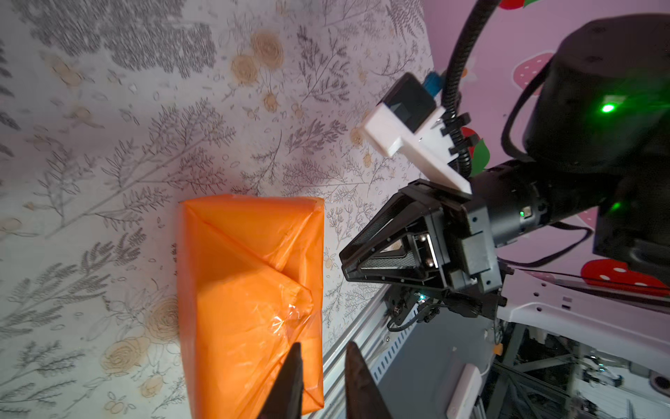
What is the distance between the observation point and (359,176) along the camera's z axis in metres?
0.361

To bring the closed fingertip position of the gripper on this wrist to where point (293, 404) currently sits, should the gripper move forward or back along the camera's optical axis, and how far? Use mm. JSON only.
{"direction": "back", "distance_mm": 25}

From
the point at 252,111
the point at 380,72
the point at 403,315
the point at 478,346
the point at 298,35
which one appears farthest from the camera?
the point at 478,346

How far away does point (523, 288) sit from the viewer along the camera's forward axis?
341 mm

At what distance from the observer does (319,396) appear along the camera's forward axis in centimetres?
15.6

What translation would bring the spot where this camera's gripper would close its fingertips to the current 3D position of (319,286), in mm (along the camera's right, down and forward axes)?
(-5, -8, 59)

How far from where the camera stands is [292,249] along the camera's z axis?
0.138 meters

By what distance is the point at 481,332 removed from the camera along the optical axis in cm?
67.9

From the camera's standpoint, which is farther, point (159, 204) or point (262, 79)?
point (262, 79)

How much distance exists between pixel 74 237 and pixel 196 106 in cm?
13.9

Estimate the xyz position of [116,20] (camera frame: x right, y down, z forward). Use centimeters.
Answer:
(-16.8, -14.8, 18.8)

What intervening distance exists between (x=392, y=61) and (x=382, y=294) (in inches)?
14.72

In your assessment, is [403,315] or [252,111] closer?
[252,111]

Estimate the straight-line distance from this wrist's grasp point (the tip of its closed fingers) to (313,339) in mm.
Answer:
61

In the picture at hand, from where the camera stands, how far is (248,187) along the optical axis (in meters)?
0.258

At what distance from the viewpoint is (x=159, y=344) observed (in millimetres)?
213

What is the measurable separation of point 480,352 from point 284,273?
0.799m

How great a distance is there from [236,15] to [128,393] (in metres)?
0.349

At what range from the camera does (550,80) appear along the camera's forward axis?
0.435 ft

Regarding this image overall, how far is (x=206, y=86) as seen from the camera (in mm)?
228

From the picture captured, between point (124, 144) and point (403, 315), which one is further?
point (403, 315)

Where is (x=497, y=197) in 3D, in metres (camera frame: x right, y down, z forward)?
(0.120, -0.014, 0.165)

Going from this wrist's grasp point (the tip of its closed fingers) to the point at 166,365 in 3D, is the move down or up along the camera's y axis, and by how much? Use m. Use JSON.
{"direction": "down", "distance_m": 0.077}

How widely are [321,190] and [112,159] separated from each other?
0.209 m

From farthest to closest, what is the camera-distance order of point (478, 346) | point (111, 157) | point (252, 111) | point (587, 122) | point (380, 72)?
point (478, 346), point (380, 72), point (252, 111), point (111, 157), point (587, 122)

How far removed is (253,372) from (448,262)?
0.459 feet

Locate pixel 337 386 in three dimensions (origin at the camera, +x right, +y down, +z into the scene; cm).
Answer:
(1.6, 23.4, 34.8)
